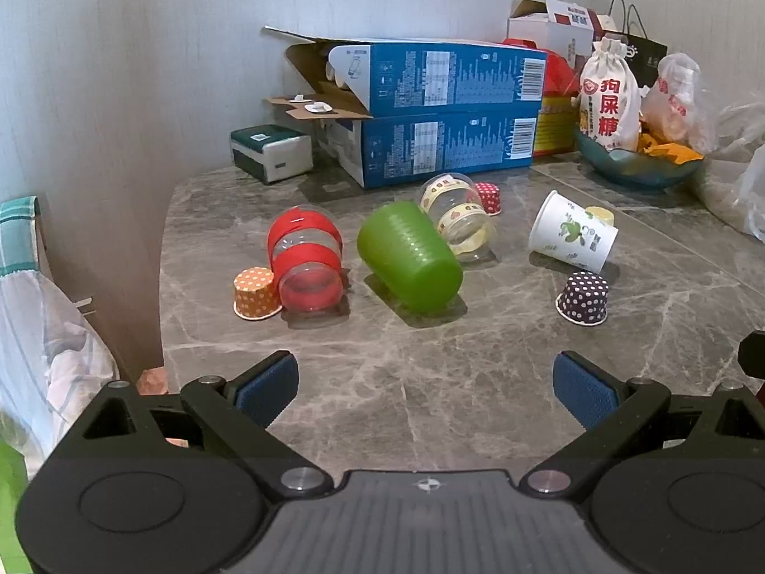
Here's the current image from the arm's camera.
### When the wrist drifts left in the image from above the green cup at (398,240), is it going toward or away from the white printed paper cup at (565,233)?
away from

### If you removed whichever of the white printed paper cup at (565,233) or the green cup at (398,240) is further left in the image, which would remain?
the white printed paper cup

